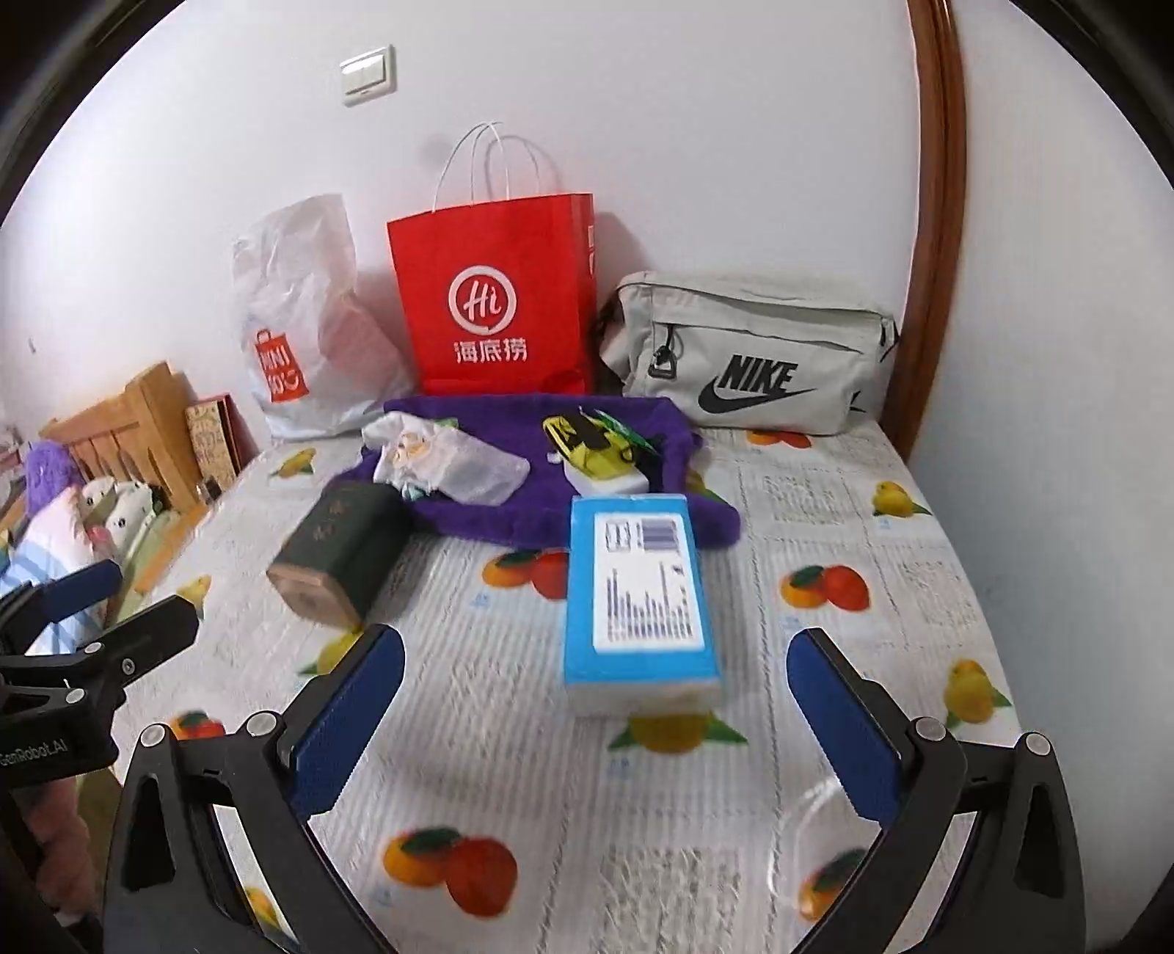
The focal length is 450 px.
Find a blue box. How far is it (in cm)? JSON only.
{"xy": [639, 595], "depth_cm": 27.4}
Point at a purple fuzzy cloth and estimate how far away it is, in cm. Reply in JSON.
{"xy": [705, 514], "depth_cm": 37.8}
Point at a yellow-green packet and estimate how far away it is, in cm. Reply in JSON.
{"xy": [595, 441], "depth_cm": 40.2}
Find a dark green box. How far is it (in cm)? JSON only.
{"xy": [338, 551], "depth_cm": 30.4}
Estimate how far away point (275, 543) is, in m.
0.398
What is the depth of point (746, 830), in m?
0.199
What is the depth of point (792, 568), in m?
0.359
